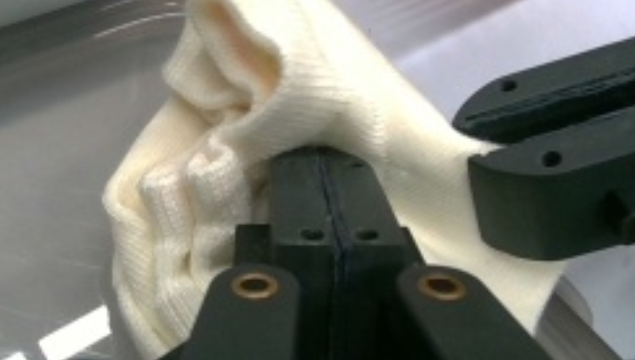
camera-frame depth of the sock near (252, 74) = 3.6 in.
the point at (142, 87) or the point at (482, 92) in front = The point at (482, 92).
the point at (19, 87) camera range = 5.1 in.
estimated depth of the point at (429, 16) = 7.8 in.
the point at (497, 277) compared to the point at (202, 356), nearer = The point at (202, 356).
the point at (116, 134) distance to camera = 5.2 in.
